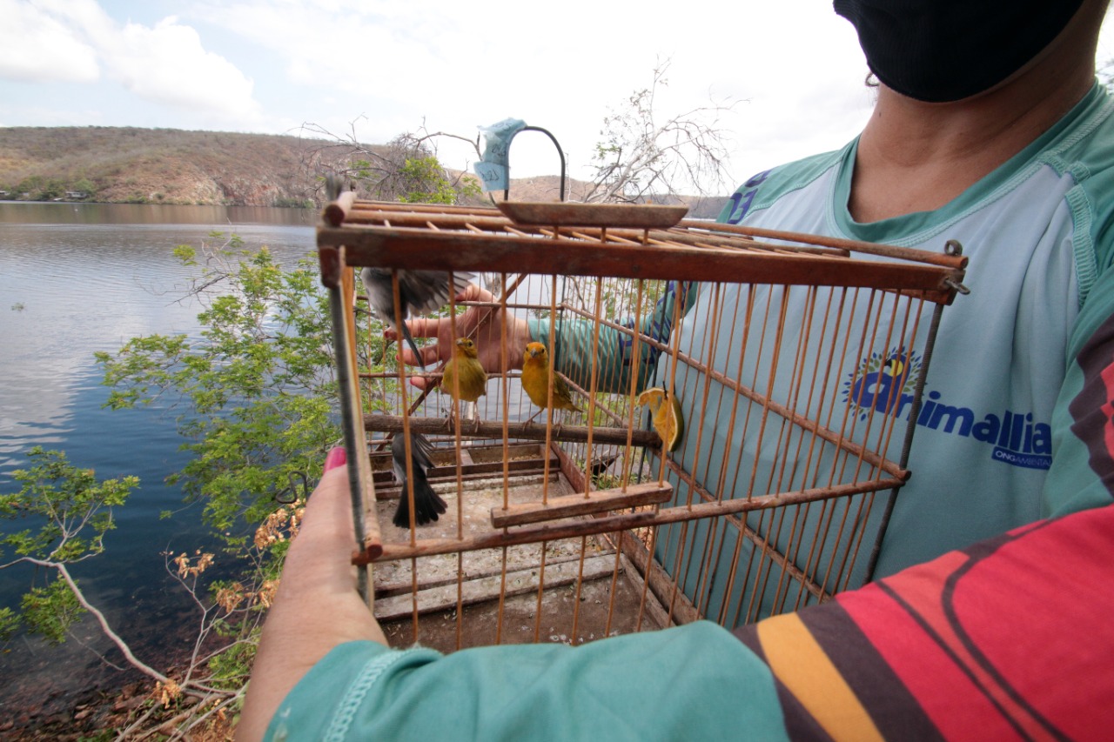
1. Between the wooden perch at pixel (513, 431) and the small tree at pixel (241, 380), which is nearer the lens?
The wooden perch
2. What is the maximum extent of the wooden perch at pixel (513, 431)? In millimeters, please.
240 mm
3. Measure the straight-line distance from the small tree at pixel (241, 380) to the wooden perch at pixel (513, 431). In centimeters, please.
165.4 cm
